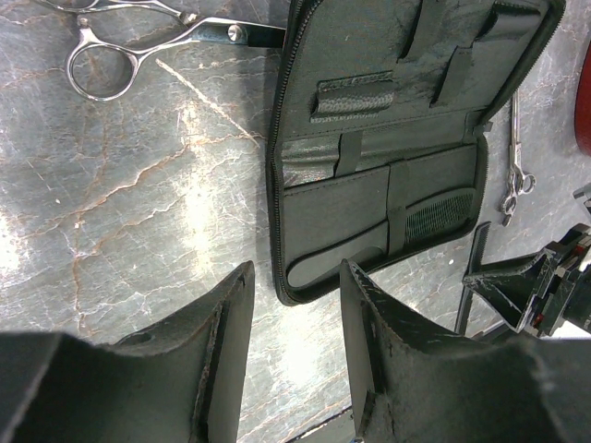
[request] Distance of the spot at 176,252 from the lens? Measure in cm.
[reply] 20.8 cm
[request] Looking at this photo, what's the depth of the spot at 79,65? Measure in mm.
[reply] 151 mm
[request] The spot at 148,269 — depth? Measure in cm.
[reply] 20.2 cm
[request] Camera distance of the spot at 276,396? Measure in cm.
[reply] 31.2 cm
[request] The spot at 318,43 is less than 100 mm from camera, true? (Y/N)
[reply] N
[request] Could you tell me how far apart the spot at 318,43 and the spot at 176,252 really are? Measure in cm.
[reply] 13.5 cm
